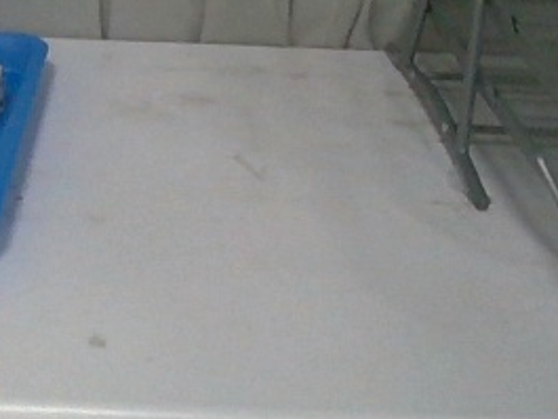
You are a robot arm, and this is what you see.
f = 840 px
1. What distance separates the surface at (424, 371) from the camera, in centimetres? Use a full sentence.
The estimated depth of the surface at (424, 371) from the camera is 48.5 cm.
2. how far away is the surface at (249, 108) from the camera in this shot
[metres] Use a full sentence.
The camera sees the surface at (249, 108) at a depth of 0.715 m.
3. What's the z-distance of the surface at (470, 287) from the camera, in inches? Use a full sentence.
The distance from the camera to the surface at (470, 287) is 21.8 in.
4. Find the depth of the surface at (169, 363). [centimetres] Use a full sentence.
The camera sees the surface at (169, 363) at a depth of 46.4 cm.
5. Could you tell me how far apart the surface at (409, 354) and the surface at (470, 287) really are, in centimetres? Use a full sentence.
Going straight from the surface at (409, 354) to the surface at (470, 287) covers 8.1 cm.
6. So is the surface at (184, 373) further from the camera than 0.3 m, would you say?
Yes.
